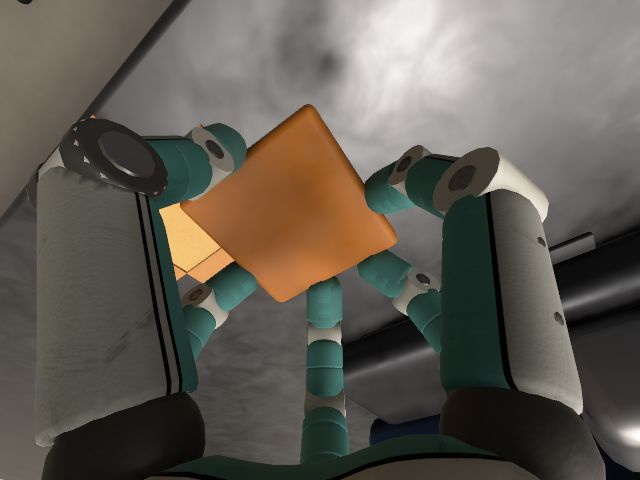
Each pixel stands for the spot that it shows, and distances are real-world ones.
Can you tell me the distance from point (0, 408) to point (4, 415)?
4.5 centimetres

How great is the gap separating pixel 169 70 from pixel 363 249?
210 mm

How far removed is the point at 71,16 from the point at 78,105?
10.80 inches

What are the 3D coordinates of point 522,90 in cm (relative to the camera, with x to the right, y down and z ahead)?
(16.2, -11.9, 23.6)

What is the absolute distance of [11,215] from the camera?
31.2 centimetres

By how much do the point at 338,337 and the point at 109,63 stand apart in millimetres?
1236

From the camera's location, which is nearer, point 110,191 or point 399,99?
point 110,191

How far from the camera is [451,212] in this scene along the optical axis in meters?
0.065

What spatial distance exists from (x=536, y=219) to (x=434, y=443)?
4.6 cm

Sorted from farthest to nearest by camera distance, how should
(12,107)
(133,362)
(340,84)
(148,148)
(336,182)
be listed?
(12,107), (340,84), (336,182), (148,148), (133,362)

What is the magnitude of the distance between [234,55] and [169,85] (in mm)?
58

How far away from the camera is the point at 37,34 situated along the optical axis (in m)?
0.907

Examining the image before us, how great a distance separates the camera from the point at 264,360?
516 millimetres

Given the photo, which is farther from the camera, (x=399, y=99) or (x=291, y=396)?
(x=291, y=396)

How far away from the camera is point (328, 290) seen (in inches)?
5.63

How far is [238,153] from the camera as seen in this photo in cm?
10.3

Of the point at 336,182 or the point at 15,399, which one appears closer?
the point at 336,182

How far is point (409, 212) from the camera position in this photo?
313mm

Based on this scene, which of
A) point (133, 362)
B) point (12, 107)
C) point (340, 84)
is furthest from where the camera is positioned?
point (12, 107)

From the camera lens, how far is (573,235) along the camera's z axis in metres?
0.335

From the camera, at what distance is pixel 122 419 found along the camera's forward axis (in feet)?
0.121

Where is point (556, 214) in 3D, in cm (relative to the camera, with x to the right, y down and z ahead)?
(25.3, -2.7, 31.6)

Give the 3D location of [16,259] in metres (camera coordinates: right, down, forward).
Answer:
(-0.362, 0.023, 0.353)
